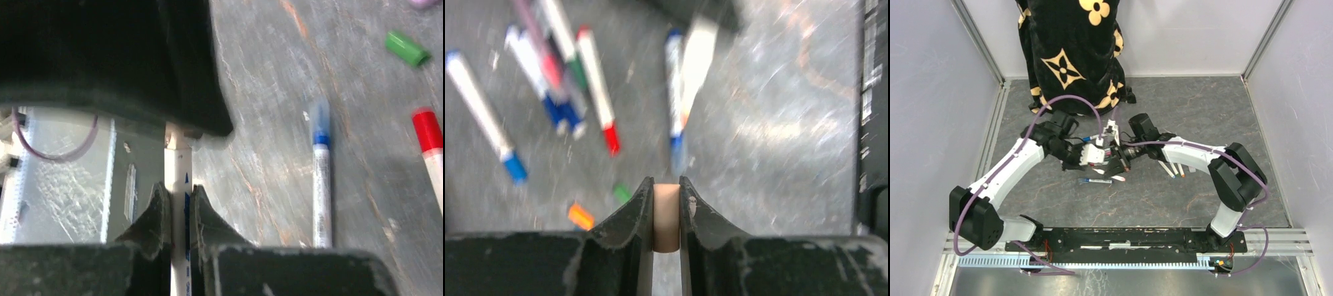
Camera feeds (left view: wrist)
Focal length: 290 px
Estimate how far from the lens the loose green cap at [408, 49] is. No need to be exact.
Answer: 20 centimetres.
